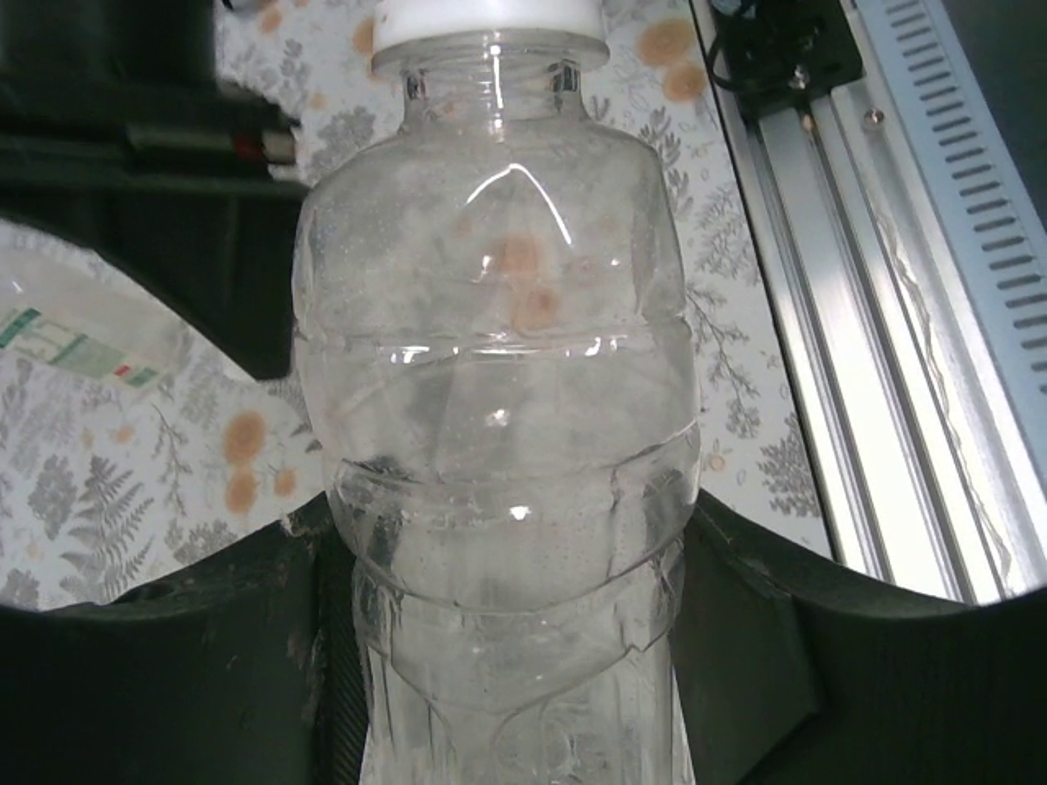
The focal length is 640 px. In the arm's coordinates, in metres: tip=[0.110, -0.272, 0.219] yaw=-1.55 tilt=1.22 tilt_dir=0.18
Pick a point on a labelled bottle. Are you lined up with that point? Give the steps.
Labelled bottle: pixel (67, 336)
Spot straight below the gripper: (522, 474)
Offset right in the picture: about -0.394 m
Offset up in the picture: about 0.146 m
Picture right, in the arm's axes = (cos(yaw), sin(yaw)) = (cos(-1.55), sin(-1.55)) = (0.021, -1.000)
Picture up, in the arm's axes = (-sin(yaw), cos(yaw)) = (1.000, 0.021)
Move = offset right * picture right + offset up * picture up = -0.394 * (0.021, -1.000) + 0.146 * (1.000, 0.021) = (0.138, 0.397) m
Target = tip + move = (0.110, -0.272) + (0.138, 0.397) = (0.248, 0.125) m
Length of the move = sqrt(0.138^2 + 0.397^2) = 0.420 m
Lined up (within 0.02 m)? 0.420 >= 0.02, so no
